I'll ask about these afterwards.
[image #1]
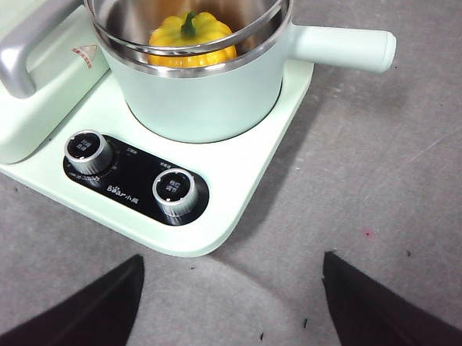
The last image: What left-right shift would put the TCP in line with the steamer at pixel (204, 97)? 0.022 m to the left.
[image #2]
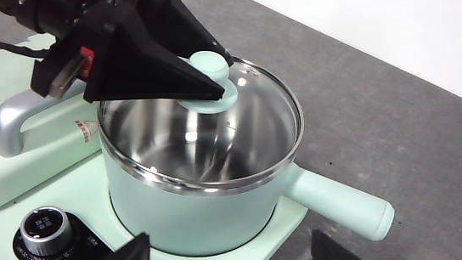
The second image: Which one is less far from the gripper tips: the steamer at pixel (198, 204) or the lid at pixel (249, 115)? The steamer.
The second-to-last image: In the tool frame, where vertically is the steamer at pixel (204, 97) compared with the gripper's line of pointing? 0.036 m up.
